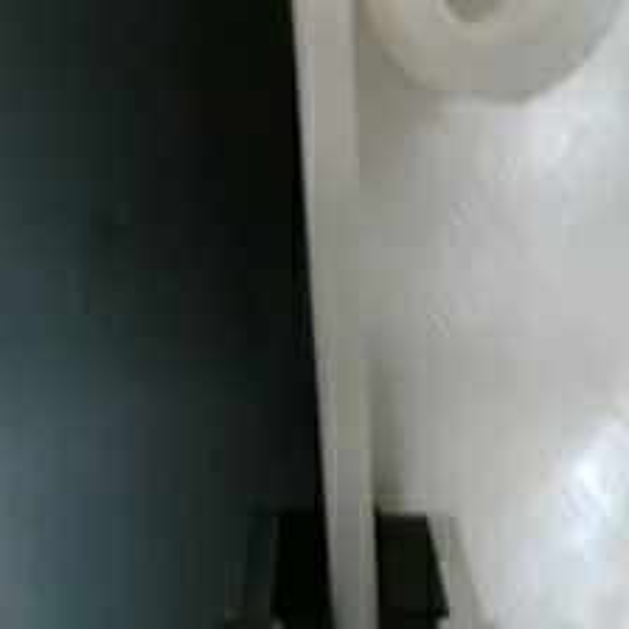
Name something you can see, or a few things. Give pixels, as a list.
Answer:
- round corner socket (478,29)

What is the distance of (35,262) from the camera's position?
8.8 cm

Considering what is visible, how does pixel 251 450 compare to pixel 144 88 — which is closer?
pixel 144 88

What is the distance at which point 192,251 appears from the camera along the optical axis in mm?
90

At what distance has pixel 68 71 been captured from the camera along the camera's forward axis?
8.2 centimetres

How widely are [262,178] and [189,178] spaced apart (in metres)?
0.016

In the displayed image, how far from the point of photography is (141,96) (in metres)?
0.083

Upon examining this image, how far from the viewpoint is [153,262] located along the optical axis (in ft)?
0.290

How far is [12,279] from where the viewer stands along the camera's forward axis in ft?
0.291

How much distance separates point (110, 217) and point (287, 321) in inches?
1.50

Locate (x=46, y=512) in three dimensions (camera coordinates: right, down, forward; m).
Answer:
(-0.060, 0.025, 0.097)

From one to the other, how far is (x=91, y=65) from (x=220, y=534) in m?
0.061

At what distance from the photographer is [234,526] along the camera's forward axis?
0.104 m

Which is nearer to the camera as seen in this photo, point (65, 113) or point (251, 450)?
point (65, 113)

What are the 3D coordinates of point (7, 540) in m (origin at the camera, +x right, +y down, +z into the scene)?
(-0.069, 0.029, 0.098)

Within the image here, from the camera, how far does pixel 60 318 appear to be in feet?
0.296
